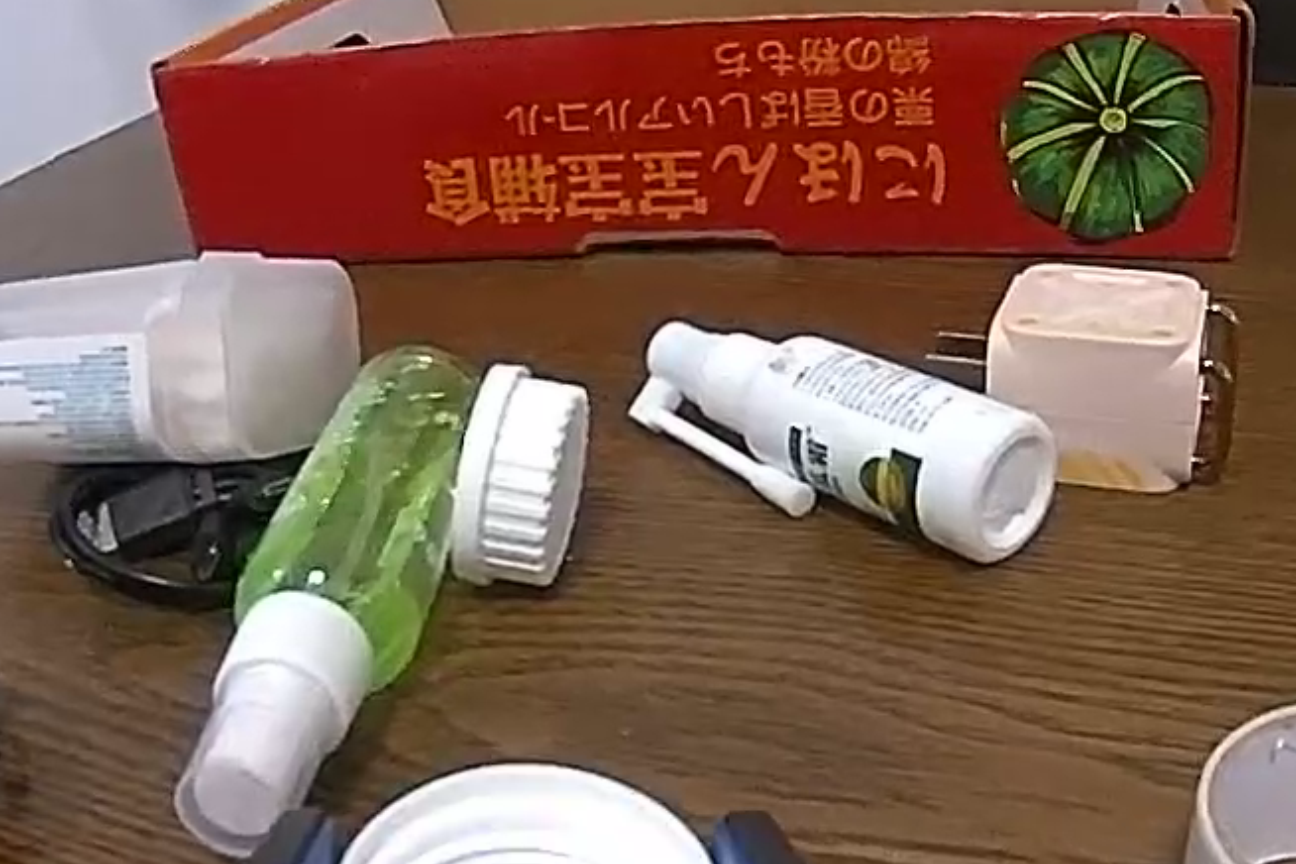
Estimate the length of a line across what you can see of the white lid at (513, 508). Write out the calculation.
Physical size ≈ 3.8 cm
Endpoints: (500, 584), (538, 375)
Apparent size = sqrt((538 - 500)^2 + (584 - 375)^2) = 212 px
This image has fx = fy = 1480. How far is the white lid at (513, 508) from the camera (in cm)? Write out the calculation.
Distance = focal length * physical size / apparent size = 1480 * 3.8 / 212 = 26.5 cm
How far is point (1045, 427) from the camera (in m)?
0.26
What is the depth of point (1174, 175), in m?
0.37
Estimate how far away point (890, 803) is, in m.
0.21
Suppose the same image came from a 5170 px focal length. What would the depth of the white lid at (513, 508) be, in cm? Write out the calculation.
Distance = focal length * physical size / apparent size = 5170 * 3.8 / 212 = 92.7 cm
